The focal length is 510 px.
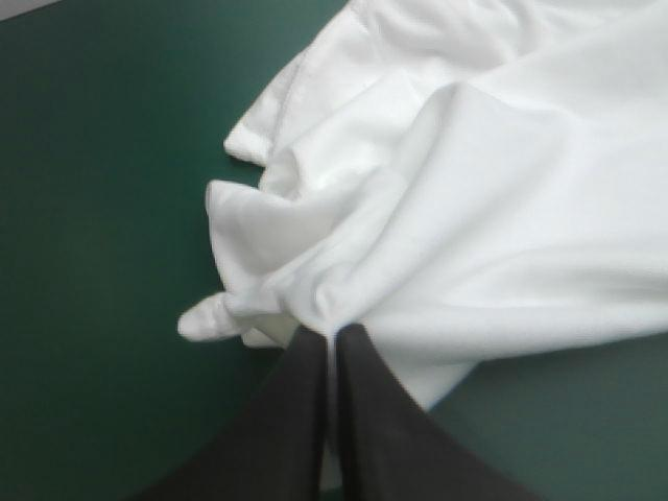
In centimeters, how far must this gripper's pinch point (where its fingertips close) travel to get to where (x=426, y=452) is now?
5.2

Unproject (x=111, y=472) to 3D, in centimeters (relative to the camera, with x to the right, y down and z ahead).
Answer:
(-10.0, 11.3, 23.8)

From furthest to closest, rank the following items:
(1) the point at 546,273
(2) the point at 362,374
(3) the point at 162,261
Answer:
1. (3) the point at 162,261
2. (1) the point at 546,273
3. (2) the point at 362,374

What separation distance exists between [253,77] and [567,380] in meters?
0.228

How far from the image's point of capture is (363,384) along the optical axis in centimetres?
8.8

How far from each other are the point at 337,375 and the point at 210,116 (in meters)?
0.225

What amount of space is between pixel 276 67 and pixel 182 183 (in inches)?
3.46

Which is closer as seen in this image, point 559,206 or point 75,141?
point 559,206

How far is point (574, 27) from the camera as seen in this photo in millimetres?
253

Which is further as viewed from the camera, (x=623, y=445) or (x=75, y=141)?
(x=75, y=141)

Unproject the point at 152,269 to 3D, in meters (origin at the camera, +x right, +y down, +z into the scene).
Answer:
(-0.092, 0.023, 0.269)

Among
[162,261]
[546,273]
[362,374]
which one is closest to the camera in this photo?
[362,374]

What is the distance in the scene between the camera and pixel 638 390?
0.728ft

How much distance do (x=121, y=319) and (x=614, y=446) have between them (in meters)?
0.231

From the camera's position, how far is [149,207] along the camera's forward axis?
0.925ft

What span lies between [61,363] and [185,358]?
0.063 metres

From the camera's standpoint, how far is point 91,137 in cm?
30.1

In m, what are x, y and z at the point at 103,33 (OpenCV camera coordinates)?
(-0.141, -0.119, 0.325)

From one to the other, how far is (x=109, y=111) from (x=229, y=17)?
9.2 cm

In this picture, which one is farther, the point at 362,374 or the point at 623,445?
the point at 623,445

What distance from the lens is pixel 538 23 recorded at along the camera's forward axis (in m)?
0.255

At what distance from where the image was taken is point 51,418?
249 millimetres

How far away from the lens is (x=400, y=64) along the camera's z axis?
0.262 m

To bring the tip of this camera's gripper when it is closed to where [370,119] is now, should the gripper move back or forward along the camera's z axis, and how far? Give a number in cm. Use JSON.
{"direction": "forward", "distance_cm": 12.2}

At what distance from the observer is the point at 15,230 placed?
28.5 cm

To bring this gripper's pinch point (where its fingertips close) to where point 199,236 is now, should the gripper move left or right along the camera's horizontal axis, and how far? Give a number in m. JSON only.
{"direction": "left", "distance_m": 0.070}

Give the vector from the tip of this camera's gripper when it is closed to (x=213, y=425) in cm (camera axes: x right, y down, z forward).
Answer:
(-5.5, 6.1, 12.1)
